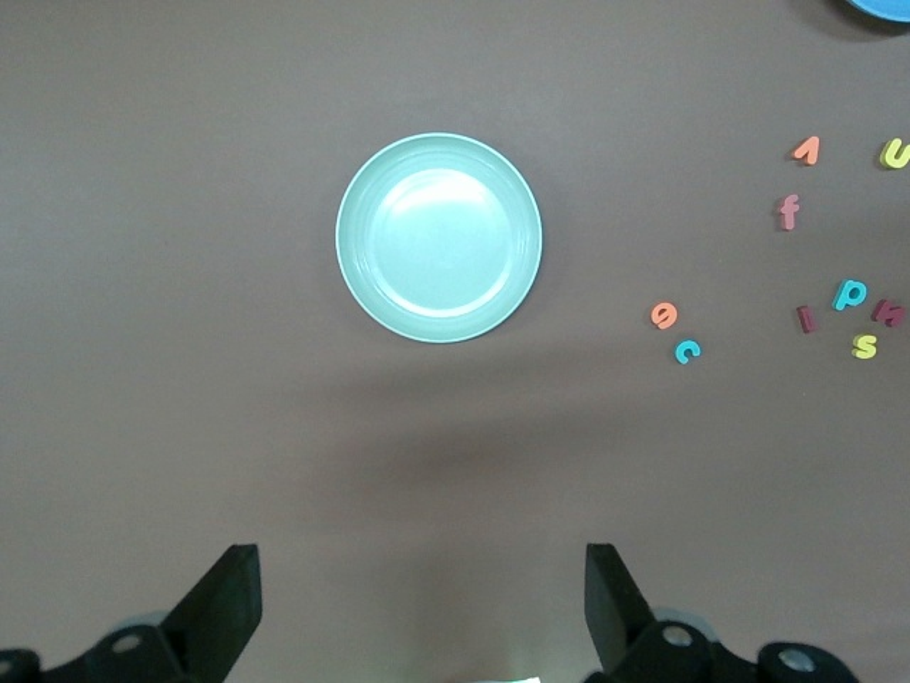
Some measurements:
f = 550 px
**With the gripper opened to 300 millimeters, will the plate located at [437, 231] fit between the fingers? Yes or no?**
Yes

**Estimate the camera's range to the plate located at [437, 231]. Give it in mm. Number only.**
542

